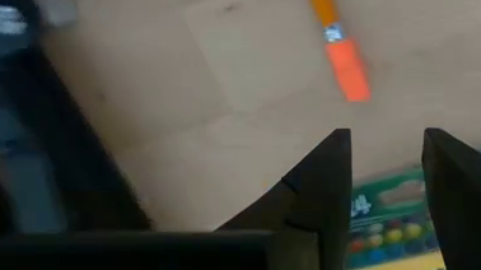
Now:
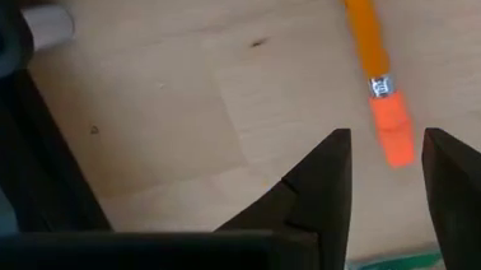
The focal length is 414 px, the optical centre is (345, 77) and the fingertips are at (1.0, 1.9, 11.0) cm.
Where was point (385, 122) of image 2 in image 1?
[340, 64]
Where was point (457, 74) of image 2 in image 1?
[396, 18]
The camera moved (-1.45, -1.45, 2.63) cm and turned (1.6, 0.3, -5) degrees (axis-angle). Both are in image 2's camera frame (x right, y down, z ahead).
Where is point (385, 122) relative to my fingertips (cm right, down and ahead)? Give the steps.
Match in image 1: (340, 64)
Lens distortion: small
Corrected for the turn = (340, 64) rotated by (-1.6, -0.3, 5) degrees = (338, 75)
Shift in x = 338 - 385 = -47 px
Pixels from centre = 338 - 345 = -7 px
Depth = (focal length * move right - pixels from centre * move ahead) / shift = (414 * (-1.45) - (-7) * 2.63) / (-47) = (-600.3 - (-18.41)) / (-47) = -581.89 / (-47) = 12.4 cm
Right of the camera = (x - centre x) * depth / focal length = (385 - 345) * 12.4 / 414 = 1.2 cm
Down from the camera = (y - centre y) * depth / focal length = (122 - 77) * 12.4 / 414 = 1.3 cm
From the fingertips = (right, down, depth) - fingertips = (1.2, 1.3, 12.4) - (1.0, 1.9, 11.0) = (0.2, -0.6, 1.4) cm
Between the fingers? no
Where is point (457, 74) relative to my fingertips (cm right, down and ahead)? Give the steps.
Match in image 1: (396, 18)
Lens distortion: small
Corrected for the turn = (396, 18) rotated by (-1.6, -0.3, 5) degrees = (398, 34)
Shift in x = 398 - 457 = -59 px
Pixels from centre = 398 - 345 = 53 px
Depth = (focal length * move right - pixels from centre * move ahead) / shift = (414 * (-1.45) - 53 * 2.63) / (-59) = (-600.3 - 139.39) / (-59) = -739.69 / (-59) = 12.5 cm
Right of the camera = (x - centre x) * depth / focal length = (457 - 345) * 12.5 / 414 = 3.4 cm
Down from the camera = (y - centre y) * depth / focal length = (74 - 77) * 12.5 / 414 = -0.1 cm
From the fingertips = (right, down, depth) - fingertips = (3.4, -0.1, 12.5) - (1.0, 1.9, 11.0) = (2.4, -2.0, 1.5) cm
Between the fingers? no
